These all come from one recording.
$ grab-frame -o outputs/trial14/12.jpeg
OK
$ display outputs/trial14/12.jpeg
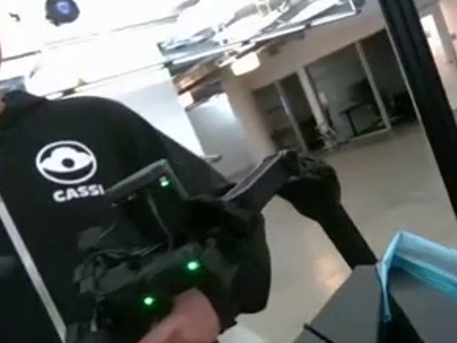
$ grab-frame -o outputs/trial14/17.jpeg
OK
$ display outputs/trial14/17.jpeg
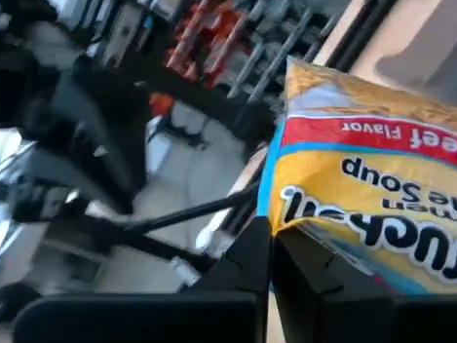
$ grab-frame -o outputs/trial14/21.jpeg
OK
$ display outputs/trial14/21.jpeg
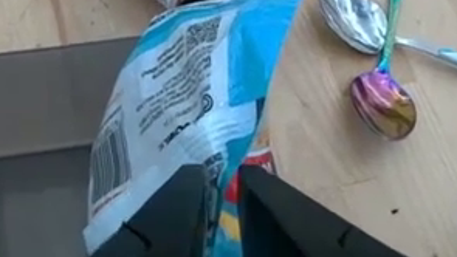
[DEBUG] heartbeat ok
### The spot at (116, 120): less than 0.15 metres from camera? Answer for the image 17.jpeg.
nope

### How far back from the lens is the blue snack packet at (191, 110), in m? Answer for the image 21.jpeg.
around 0.12 metres

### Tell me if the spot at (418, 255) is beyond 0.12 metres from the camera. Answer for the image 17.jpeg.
nope

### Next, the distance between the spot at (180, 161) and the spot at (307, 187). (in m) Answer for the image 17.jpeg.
around 4.95 metres

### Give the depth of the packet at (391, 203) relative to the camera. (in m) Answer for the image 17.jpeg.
around 0.10 metres

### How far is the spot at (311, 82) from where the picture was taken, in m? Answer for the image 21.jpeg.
around 0.28 metres

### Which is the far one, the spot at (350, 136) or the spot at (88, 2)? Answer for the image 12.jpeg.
the spot at (350, 136)

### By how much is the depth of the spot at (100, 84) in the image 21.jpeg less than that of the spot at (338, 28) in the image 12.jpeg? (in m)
5.47 metres

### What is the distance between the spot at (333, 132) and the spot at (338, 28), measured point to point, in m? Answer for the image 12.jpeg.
around 1.18 metres

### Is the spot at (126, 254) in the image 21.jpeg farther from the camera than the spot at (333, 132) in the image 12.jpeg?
nope

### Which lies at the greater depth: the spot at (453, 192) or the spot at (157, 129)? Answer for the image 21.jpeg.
the spot at (453, 192)

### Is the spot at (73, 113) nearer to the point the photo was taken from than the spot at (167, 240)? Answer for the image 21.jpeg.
nope

